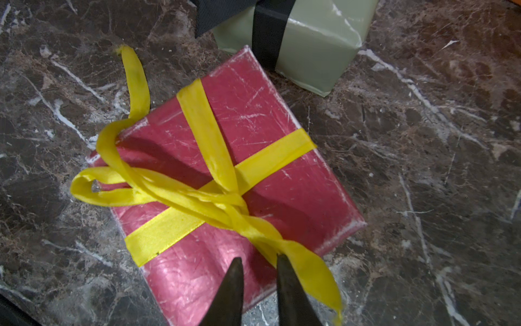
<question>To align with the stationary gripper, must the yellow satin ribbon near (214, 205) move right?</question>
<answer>Yes.</answer>
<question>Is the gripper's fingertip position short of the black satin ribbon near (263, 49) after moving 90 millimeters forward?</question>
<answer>Yes.</answer>
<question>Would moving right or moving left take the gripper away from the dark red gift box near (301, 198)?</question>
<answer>Left.</answer>
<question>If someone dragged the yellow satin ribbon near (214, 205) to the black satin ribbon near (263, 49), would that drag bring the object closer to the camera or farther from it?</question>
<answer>Farther.</answer>
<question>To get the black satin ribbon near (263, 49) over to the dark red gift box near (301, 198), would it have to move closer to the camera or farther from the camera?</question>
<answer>Closer.</answer>
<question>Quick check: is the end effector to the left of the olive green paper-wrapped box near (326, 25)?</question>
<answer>Yes.</answer>
